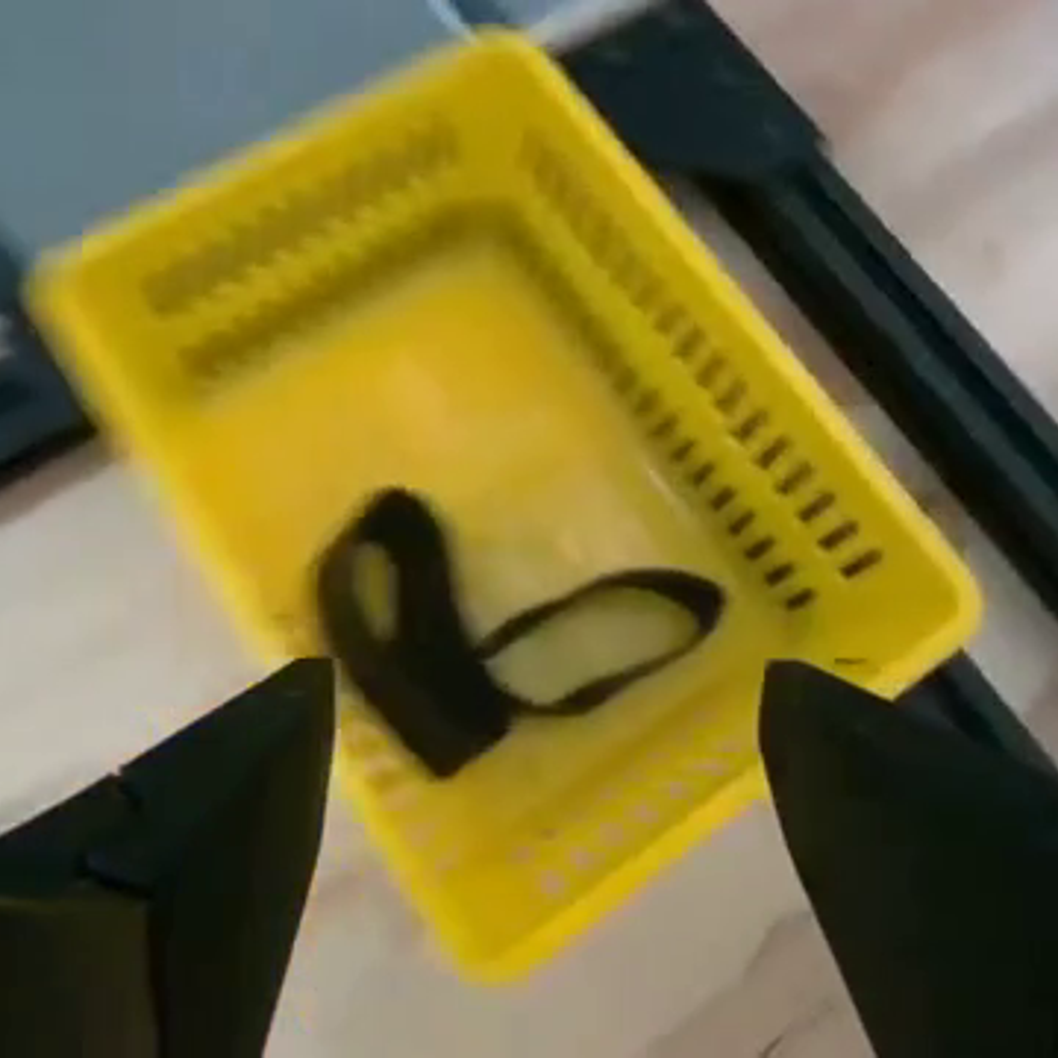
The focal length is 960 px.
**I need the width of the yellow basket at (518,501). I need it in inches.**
I'd estimate 5 in.

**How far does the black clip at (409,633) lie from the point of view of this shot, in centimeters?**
Roughly 20 cm from the viewpoint.

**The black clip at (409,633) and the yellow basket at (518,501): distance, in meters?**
Close to 0.05 m.

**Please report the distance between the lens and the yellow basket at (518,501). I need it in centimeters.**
It's roughly 23 cm from the lens.

